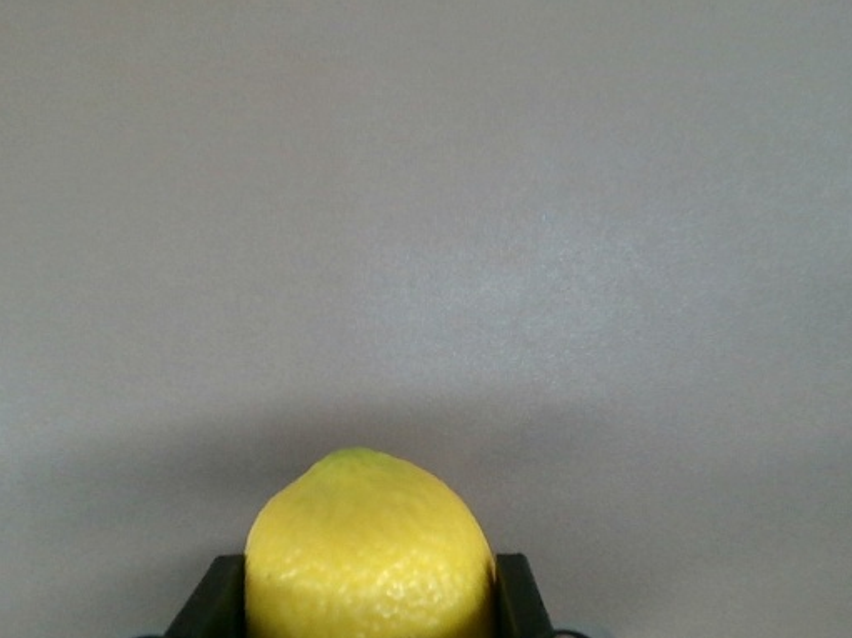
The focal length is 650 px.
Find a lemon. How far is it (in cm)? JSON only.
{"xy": [370, 617], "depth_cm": 12.7}
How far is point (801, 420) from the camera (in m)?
0.236
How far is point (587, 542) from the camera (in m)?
0.237
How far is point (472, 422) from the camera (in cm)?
24.1
